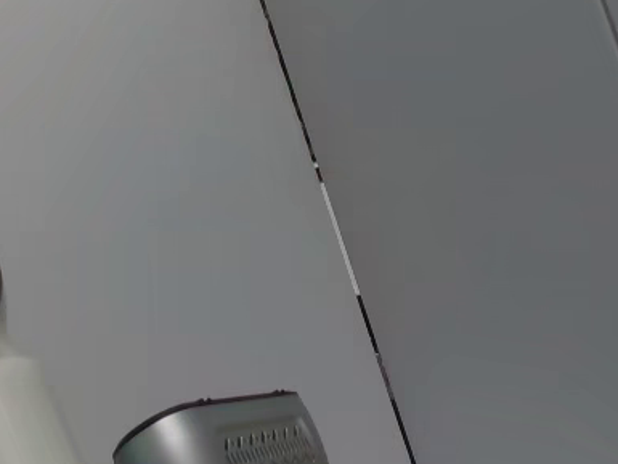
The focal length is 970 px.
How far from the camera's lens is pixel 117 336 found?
87.0 cm

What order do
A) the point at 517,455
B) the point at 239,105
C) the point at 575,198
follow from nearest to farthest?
the point at 575,198, the point at 517,455, the point at 239,105

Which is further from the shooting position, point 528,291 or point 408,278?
point 408,278

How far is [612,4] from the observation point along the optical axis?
1.982 feet

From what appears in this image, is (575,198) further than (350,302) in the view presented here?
No

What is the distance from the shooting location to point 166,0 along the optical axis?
3.096 ft

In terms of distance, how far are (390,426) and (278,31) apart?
0.404 meters

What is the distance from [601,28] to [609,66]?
0.025 m

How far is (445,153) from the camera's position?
78.5cm

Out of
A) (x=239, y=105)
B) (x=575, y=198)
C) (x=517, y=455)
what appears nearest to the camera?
(x=575, y=198)

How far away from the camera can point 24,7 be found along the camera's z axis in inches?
35.18

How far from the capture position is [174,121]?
0.925m

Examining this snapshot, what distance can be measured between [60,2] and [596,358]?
1.870 ft

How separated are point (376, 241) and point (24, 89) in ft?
1.128

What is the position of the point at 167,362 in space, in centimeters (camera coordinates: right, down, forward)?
(-12.6, 11.6, 88.2)

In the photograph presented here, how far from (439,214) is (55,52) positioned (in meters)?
0.379

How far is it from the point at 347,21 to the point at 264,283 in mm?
258

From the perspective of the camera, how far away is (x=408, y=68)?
31.43 inches

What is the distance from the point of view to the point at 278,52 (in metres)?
0.977

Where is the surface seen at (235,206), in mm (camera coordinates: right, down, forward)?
(-70, -25, 931)

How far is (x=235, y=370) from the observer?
90.3 cm

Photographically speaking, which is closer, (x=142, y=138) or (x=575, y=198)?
(x=575, y=198)

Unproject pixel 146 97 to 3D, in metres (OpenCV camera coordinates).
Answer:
(-0.152, -0.127, 0.920)
